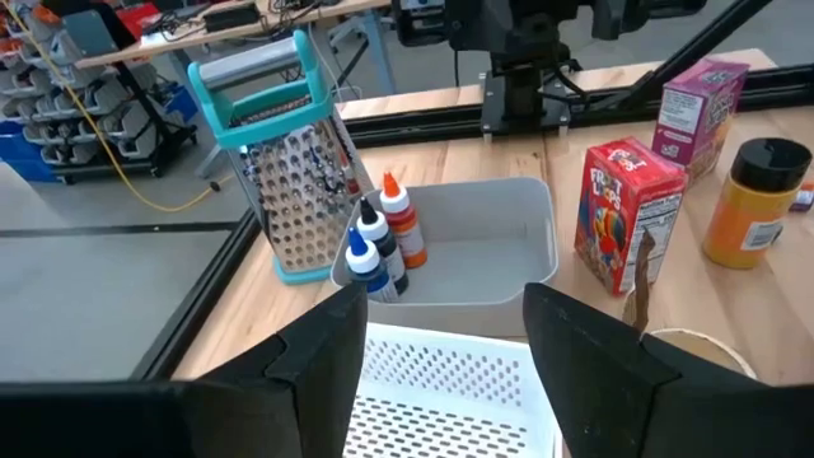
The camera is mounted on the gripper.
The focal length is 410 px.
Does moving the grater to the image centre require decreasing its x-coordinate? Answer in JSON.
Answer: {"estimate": "no"}
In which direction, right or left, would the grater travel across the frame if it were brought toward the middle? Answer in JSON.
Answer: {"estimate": "right"}
